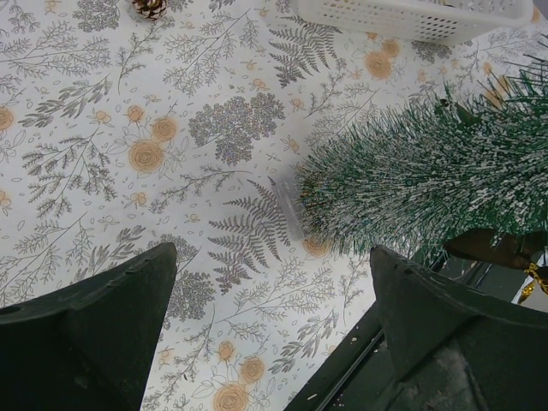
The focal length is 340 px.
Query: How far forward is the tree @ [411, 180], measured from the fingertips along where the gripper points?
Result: The tree @ [411, 180] is 71 mm ahead.
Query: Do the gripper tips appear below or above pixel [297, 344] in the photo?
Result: The gripper tips appear above pixel [297, 344] in the photo.
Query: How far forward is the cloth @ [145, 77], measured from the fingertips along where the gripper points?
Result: The cloth @ [145, 77] is 313 mm ahead.
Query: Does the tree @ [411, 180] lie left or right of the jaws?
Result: I'd say right.
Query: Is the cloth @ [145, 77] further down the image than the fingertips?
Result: No.
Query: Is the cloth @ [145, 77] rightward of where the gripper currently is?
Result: No.
